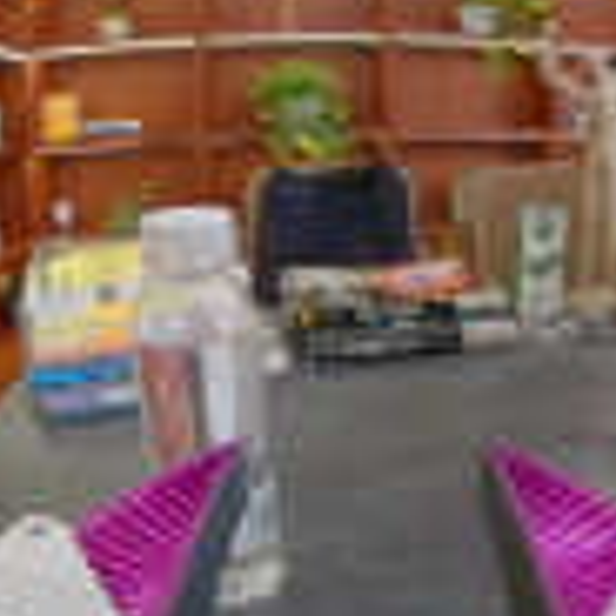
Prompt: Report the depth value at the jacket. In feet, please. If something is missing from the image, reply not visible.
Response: About 4.0 feet.

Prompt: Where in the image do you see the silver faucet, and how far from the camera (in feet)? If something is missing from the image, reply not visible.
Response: not visible

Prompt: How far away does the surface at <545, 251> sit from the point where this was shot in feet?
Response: Roughly 2.1 feet.

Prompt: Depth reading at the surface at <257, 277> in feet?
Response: About 4.1 feet from the camera.

